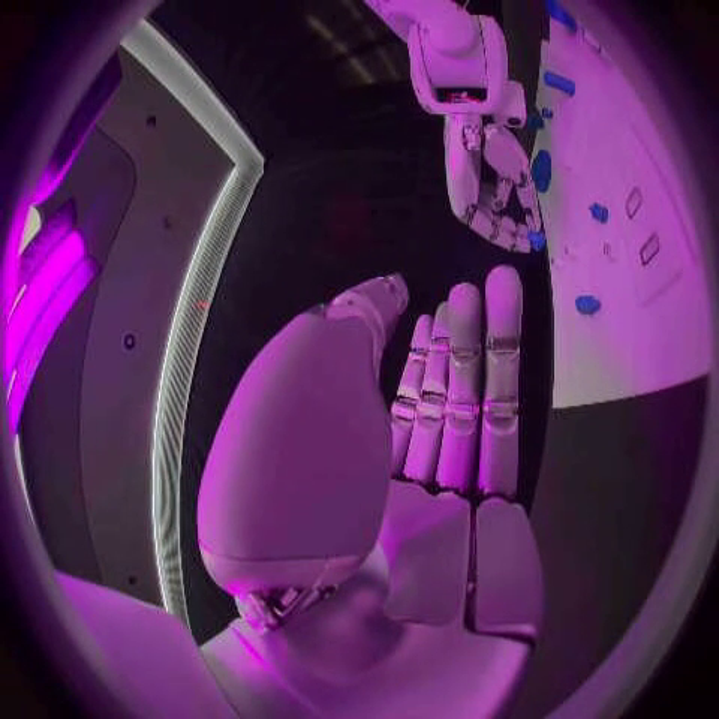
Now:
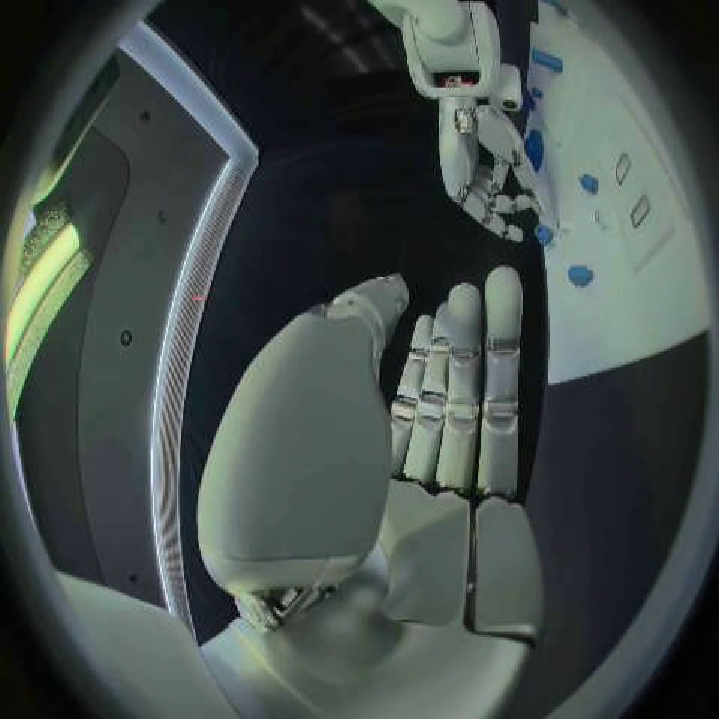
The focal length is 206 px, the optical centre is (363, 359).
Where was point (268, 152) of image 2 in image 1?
[274, 160]
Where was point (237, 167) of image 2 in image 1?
[243, 174]
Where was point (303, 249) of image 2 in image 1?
[307, 259]
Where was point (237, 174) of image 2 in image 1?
[243, 181]
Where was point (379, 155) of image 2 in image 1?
[383, 166]
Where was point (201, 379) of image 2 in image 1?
[204, 385]
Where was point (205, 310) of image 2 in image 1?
[210, 316]
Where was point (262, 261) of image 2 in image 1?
[267, 270]
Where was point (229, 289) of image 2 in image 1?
[234, 297]
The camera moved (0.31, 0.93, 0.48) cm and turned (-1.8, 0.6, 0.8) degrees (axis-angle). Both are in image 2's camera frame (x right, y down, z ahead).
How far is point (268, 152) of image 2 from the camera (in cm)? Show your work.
Match in image 1: (274, 160)
Lens distortion: too large to triangulate
Estimated depth ≈ 135.3 cm
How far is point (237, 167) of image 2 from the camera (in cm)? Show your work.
Match in image 1: (243, 174)
Lens distortion: too large to triangulate
Estimated depth ≈ 130.1 cm
